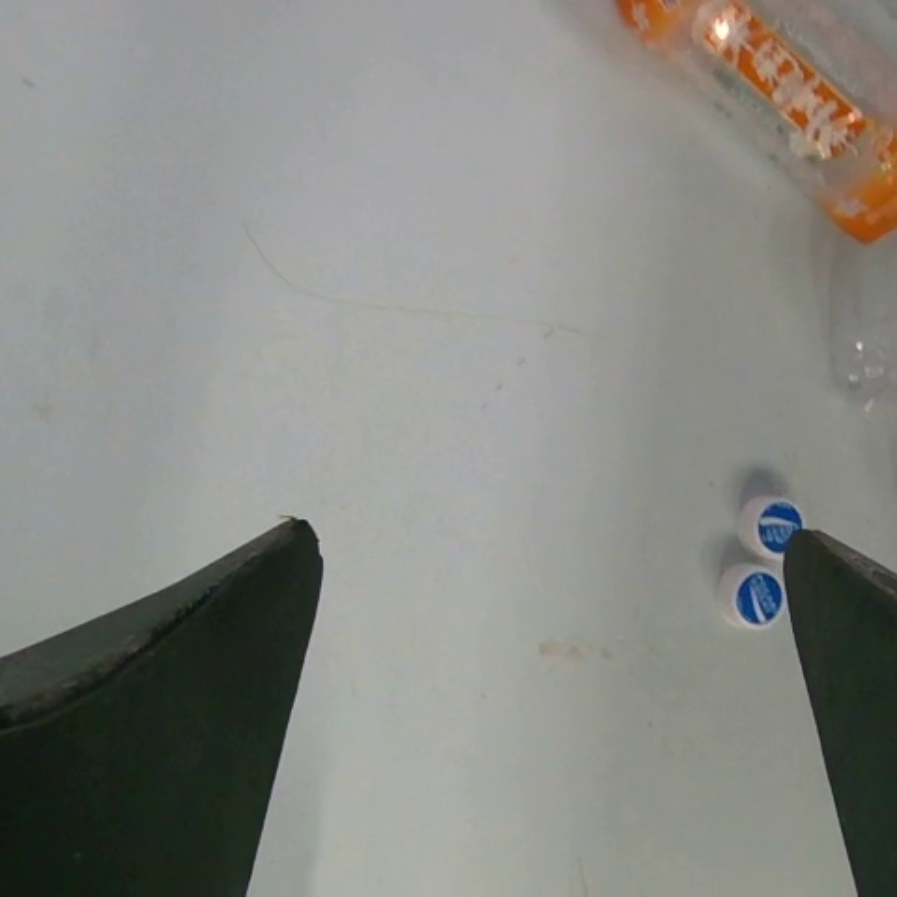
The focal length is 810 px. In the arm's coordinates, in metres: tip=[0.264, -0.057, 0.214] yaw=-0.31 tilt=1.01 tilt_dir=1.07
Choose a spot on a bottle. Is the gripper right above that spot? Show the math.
Bottle: pixel (813, 94)
Spot straight below the gripper: (415, 536)
Gap right in the image ≈ 0.165 m
Gap up in the image ≈ 0.196 m
Image right, in the arm's axes = (cos(yaw), sin(yaw)) = (cos(-0.31), sin(-0.31)) = (0.952, -0.305)
Image up, in the arm's axes = (-sin(yaw), cos(yaw)) = (0.305, 0.952)
Move = gap right × image right + gap up × image up = 0.165 × (0.952, -0.305) + 0.196 × (0.305, 0.952) = (0.217, 0.136) m
New position = tip + move = (0.264, -0.057) + (0.217, 0.136) = (0.481, 0.079) m
Distance to move = √(0.217² + 0.136²) = 0.256 m
Lined up (within 0.02 m)? 0.256 ≥ 0.02, so no
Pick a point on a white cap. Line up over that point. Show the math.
White cap: pixel (748, 587)
Spot straight below the gripper: (415, 536)
Gap right in the image ≈ 0.152 m
Gap up in the image ≈ -0.025 m
Image right, in the arm's axes = (cos(yaw), sin(yaw)) = (cos(-0.31), sin(-0.31)) = (0.952, -0.305)
Image up, in the arm's axes = (-sin(yaw), cos(yaw)) = (0.305, 0.952)
Move = gap right × image right + gap up × image up = 0.152 × (0.952, -0.305) + (-0.025) × (0.305, 0.952) = (0.137, -0.070) m
New position = tip + move = (0.264, -0.057) + (0.137, -0.070) = (0.401, -0.127) m
Distance to move = √(0.137² + (-0.070)²) = 0.154 m
Lined up already (within 0.02 m)? 0.154 ≥ 0.02, so no
